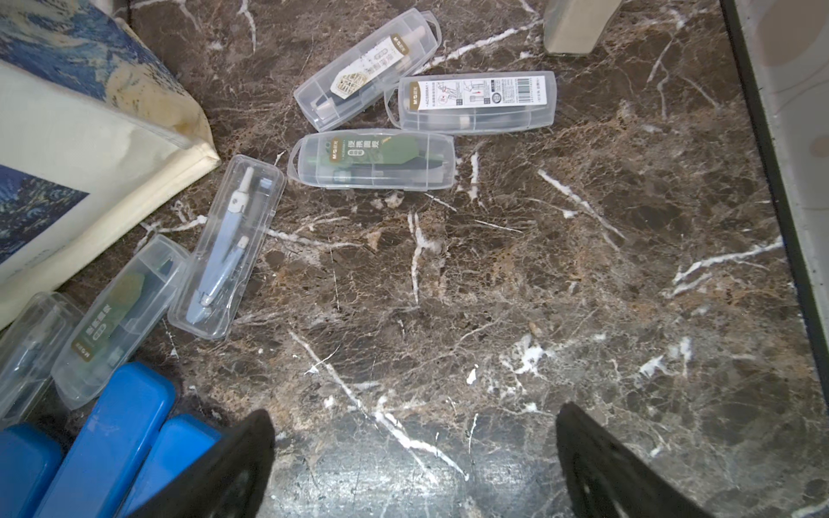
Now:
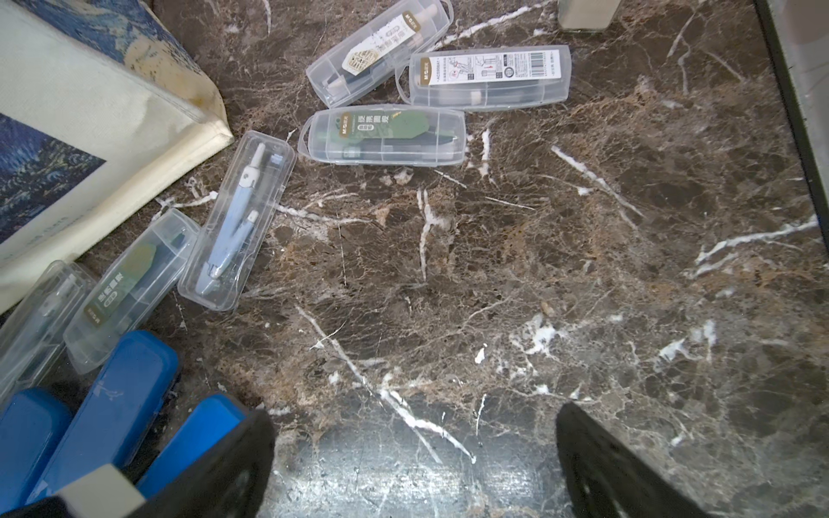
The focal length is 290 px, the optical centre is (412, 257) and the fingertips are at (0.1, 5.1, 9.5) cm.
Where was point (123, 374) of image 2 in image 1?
[118, 408]
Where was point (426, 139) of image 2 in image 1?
[416, 164]
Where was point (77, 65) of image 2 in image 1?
[57, 105]
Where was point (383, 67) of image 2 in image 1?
[372, 90]
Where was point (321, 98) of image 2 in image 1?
[309, 120]
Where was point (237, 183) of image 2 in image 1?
[226, 208]
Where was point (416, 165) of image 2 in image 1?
[406, 189]
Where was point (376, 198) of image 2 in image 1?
[367, 222]
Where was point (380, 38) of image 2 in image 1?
[369, 61]
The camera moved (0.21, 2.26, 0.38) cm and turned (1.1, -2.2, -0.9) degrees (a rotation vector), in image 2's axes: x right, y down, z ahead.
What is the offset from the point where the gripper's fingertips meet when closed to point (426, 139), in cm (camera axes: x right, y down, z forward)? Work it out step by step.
Match in image 1: (416, 164)
Lens distortion: small
With the camera's turn undone = (416, 164) rotated by (-1.1, 2.2, 0.9) degrees = (429, 170)
Disparity in y = 170 - 139 = 31 px
Pixels from centre = 170 - 257 = -87 px
Depth = (focal length · move down - pixels from centre · move ahead) / disparity = (290 · 2.26 - (-87) · 0.38) / 31 = (655.4 - (-33.06)) / 31 = 688.46 / 31 = 22.2 cm
Right of the camera ≈ 1.0 cm
Down from the camera ≈ -8.4 cm
Offset = (right, down, depth) - fingertips = (1.0, -8.4, 22.2) - (0.1, 5.1, 9.5) = (0.9, -13.5, 12.7) cm
If I closed now, would that point be between the fingertips? no
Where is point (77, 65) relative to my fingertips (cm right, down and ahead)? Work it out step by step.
Match in image 1: (57, 105)
Lens distortion: small
With the camera's turn undone = (57, 105) rotated by (-1.1, 2.2, 0.9) degrees = (89, 113)
Disparity in y = 113 - 65 = 48 px
Pixels from centre = 113 - 257 = -144 px
Depth = (focal length · move down - pixels from centre · move ahead) / disparity = (290 · 2.26 - (-144) · 0.38) / 48 = (655.4 - (-54.72)) / 48 = 710.12 / 48 = 14.8 cm
Right of the camera ≈ -17.2 cm
Down from the camera ≈ -9.1 cm
Offset = (right, down, depth) - fingertips = (-17.2, -9.1, 14.8) - (0.1, 5.1, 9.5) = (-17.3, -14.2, 5.3) cm
If I closed now, would that point be between the fingertips? no
